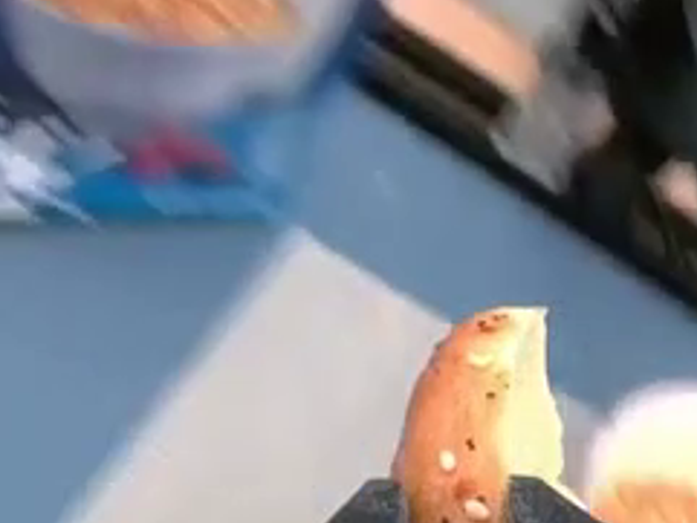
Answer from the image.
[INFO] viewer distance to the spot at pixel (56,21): 39 centimetres
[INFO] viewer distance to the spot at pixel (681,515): 45 centimetres
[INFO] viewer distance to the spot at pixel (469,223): 60 centimetres
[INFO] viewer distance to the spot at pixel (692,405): 44 centimetres
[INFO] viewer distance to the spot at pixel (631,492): 45 centimetres
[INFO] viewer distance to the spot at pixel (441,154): 64 centimetres
